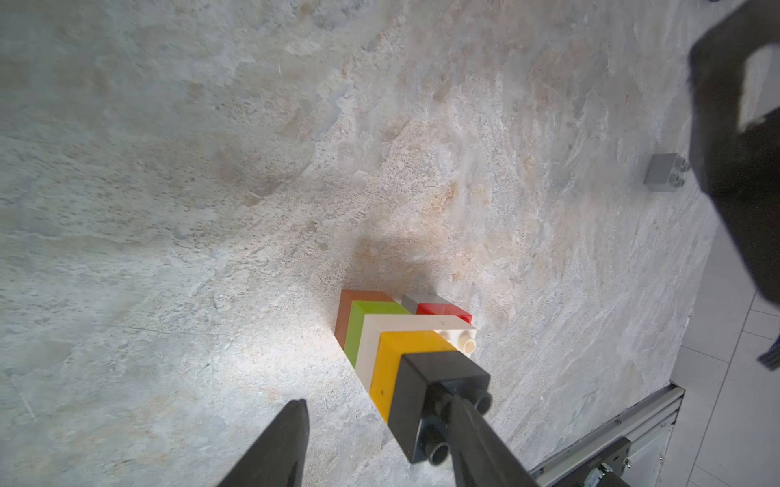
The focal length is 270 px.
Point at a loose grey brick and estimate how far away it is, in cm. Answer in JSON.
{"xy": [665, 173], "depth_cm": 28.3}
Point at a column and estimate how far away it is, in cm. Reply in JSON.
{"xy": [406, 350], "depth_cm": 11.2}
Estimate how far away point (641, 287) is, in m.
0.34
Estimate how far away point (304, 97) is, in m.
0.14
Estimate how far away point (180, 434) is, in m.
0.15
